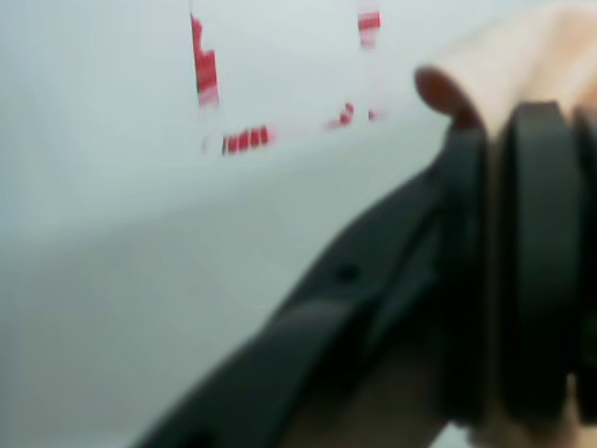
Would you say the spot at (91,313) sits under 19 centimetres away from the camera? (Y/N)
N
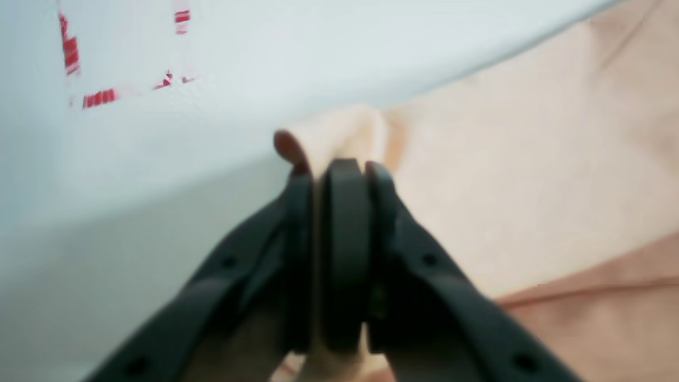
Would you say the spot at (145,352) sits under 13 centimetres away from the camera? (Y/N)
Y
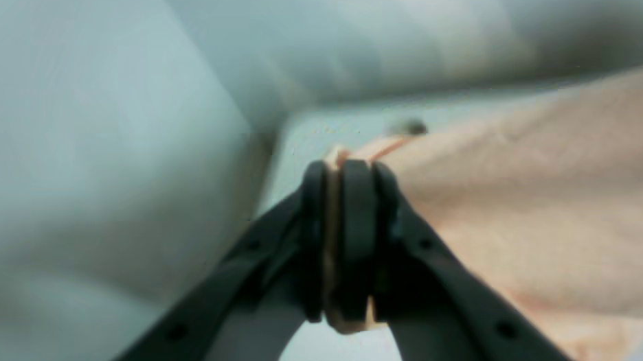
Would you say the spot at (270,293) sits under 20 centimetres away from the camera? (Y/N)
Y
